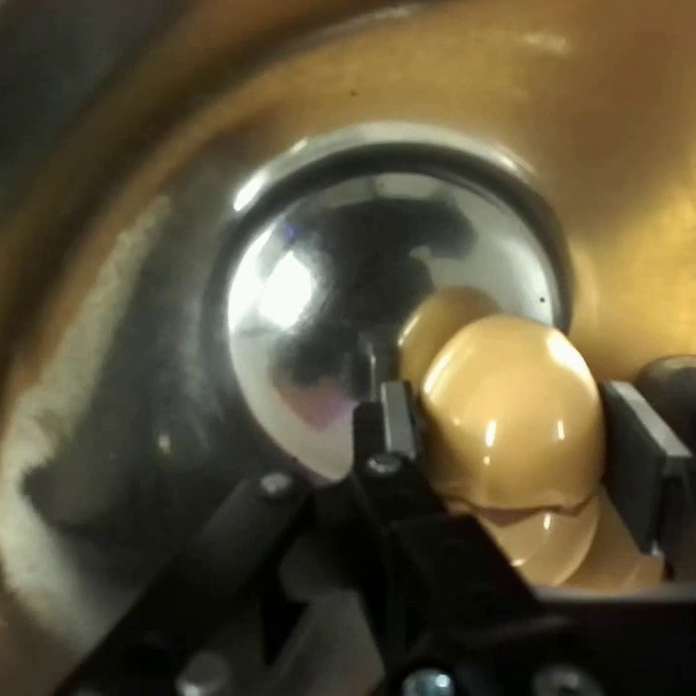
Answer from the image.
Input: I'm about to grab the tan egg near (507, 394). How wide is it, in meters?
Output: It measures about 0.039 m.
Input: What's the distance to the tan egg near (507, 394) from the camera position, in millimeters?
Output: Somewhere near 151 mm.
